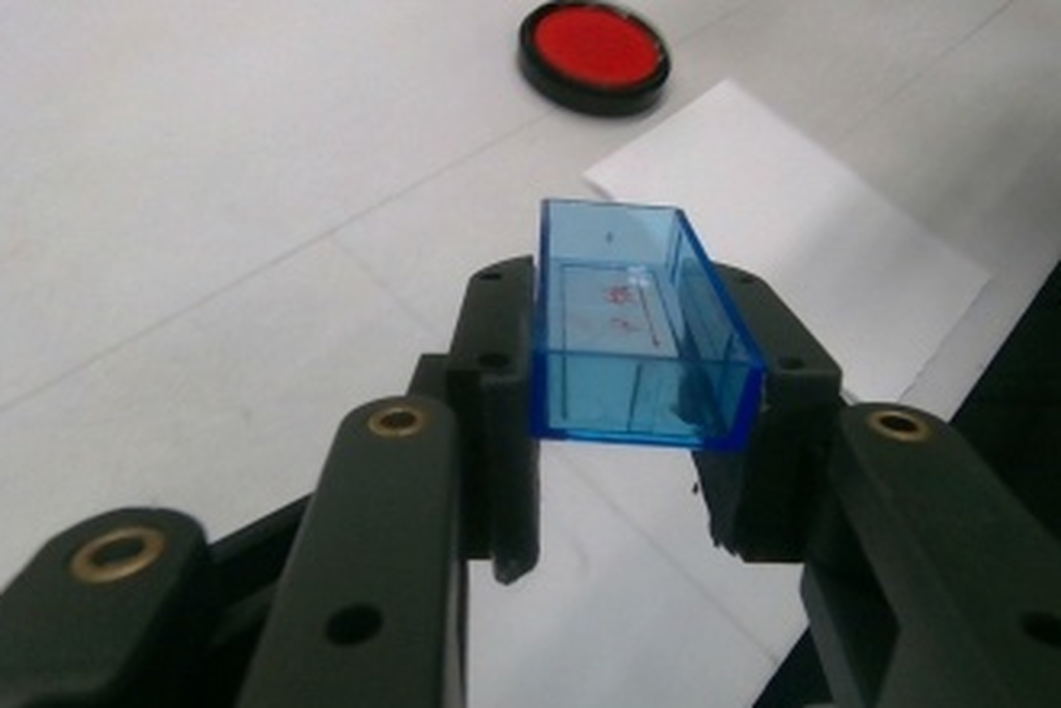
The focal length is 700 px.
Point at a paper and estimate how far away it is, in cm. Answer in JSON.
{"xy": [876, 284], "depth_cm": 28.0}
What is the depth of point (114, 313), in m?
0.211
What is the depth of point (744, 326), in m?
0.092
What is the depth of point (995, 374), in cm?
28.8
